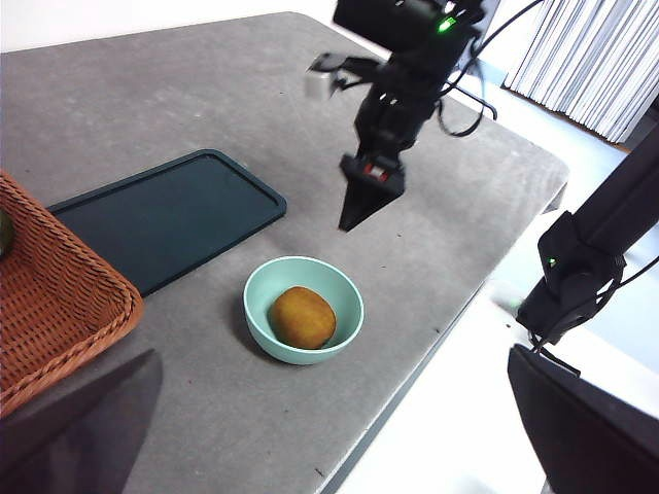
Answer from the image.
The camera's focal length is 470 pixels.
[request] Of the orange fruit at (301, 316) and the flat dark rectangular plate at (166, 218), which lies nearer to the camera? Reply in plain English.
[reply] Looking at the orange fruit at (301, 316) and the flat dark rectangular plate at (166, 218), the camera sits closer to the orange fruit.
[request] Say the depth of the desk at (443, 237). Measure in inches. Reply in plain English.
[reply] In this image, the depth of the desk at (443, 237) is roughly 26.9 inches.
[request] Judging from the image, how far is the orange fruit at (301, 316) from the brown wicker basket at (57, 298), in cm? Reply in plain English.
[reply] The orange fruit at (301, 316) and the brown wicker basket at (57, 298) are 23.0 centimeters apart.
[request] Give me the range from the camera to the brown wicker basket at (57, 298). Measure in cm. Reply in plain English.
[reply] The brown wicker basket at (57, 298) has a depth from the camera of 44.4 centimeters.
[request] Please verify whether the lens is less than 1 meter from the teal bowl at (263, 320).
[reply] Yes
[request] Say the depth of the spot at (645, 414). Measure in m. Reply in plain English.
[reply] From where the picture was taken, the spot at (645, 414) is about 0.086 meters away.
